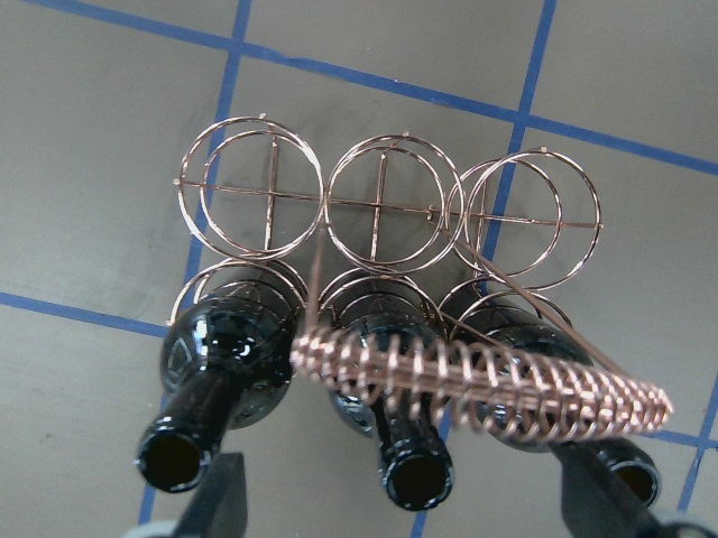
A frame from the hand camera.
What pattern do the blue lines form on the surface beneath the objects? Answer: The blue lines form a grid pattern.
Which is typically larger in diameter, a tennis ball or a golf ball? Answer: A tennis ball is typically larger in diameter than a golf ball.
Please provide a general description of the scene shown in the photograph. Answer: A copper-coloured wire rack with circular holders stands on a tiled surface, viewed from above. Three dark, glossy bottles occupy one row of holders, while the other row is empty. Parts of a gripper are visible along the lower edge of the view.
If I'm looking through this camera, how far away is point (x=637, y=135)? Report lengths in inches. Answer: 18.0
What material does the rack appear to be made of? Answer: The rack appears to be made of metal wire.
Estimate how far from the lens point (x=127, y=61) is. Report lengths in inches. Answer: 16.6
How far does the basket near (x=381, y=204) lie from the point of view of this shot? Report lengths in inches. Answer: 17.4
